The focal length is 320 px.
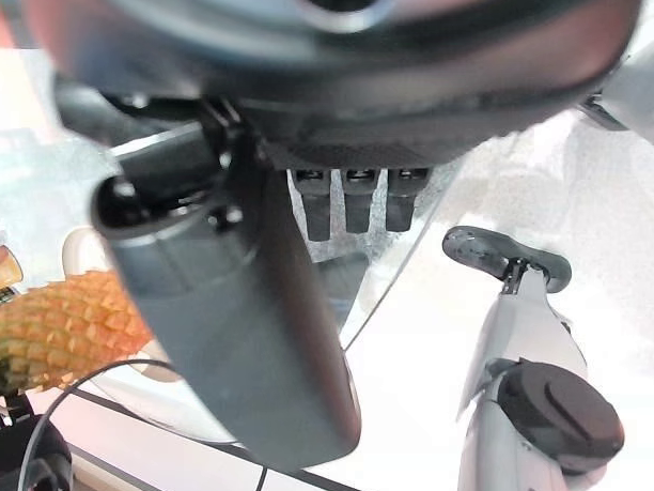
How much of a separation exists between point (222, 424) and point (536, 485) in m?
0.232

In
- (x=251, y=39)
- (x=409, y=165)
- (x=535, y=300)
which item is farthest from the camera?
(x=535, y=300)

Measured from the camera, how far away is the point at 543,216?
0.537 meters

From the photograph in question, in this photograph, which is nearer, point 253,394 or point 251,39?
point 251,39

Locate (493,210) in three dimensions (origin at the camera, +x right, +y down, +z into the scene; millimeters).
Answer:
(287, -61, 560)

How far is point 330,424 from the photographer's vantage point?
7.2 cm

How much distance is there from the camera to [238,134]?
0.053 m

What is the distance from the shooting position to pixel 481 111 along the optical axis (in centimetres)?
4.8

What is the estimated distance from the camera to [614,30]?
42 millimetres

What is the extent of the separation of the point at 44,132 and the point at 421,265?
0.568 meters

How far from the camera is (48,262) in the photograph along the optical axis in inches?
14.58

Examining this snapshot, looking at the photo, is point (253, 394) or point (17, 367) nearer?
point (253, 394)

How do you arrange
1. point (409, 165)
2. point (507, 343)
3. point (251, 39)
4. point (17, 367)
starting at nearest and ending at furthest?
point (251, 39) < point (409, 165) < point (17, 367) < point (507, 343)

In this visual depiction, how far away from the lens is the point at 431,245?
606 millimetres

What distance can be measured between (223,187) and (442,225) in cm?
59.1

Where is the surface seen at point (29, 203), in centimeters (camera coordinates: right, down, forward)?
(-31.1, -4.3, 33.8)

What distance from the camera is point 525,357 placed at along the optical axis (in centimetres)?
28.2

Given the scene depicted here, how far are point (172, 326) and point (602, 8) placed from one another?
0.234 ft

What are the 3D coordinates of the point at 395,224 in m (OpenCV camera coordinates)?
(0.039, -0.012, 0.182)

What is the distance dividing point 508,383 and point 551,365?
48 mm

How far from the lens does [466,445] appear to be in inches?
9.44

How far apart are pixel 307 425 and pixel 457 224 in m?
0.576
